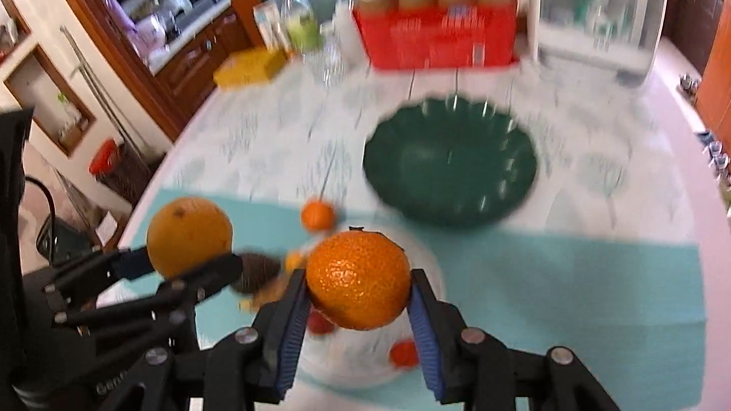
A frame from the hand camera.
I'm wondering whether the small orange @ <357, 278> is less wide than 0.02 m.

No.

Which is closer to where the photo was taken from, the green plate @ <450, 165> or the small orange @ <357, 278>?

The small orange.

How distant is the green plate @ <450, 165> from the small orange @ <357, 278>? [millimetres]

344 mm.

